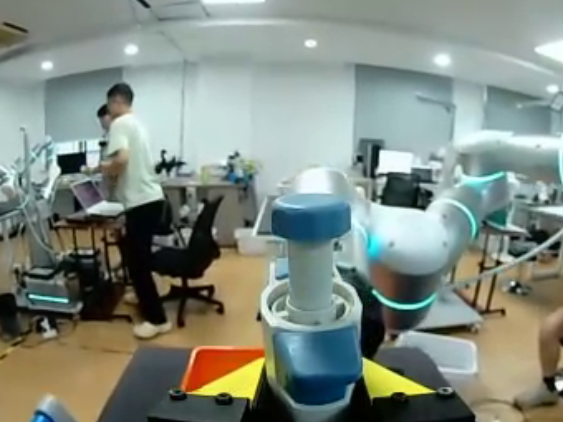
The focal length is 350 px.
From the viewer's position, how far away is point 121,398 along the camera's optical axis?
0.564 m

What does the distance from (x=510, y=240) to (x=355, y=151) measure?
2.701 m

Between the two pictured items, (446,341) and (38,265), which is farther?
(38,265)

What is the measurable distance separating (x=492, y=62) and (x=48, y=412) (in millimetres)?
5140

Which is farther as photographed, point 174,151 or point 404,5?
point 174,151

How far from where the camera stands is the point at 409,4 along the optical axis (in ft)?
9.147

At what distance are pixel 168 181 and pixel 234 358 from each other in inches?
148.17

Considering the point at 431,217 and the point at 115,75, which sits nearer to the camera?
the point at 431,217

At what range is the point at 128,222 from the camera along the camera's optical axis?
215.6cm

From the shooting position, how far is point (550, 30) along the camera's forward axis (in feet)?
8.047

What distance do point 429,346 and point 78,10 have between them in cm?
401.8

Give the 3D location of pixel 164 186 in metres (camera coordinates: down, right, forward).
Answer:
(-0.296, -1.355, 3.925)

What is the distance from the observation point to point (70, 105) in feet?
16.594

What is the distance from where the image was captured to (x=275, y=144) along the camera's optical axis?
523.1 cm

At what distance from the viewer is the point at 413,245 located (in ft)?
1.282

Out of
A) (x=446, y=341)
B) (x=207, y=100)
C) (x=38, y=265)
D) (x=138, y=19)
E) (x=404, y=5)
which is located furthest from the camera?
(x=207, y=100)

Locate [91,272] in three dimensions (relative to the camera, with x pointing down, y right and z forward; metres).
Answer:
(0.451, -1.473, 2.410)

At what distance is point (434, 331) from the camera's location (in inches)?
86.58

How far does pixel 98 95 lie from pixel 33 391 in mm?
4940

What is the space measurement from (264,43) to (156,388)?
4421mm

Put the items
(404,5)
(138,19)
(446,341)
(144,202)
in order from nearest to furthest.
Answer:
1. (446,341)
2. (144,202)
3. (404,5)
4. (138,19)

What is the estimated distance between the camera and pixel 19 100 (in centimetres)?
445.0

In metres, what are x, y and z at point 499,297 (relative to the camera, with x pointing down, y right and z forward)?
(0.776, 1.988, 2.712)
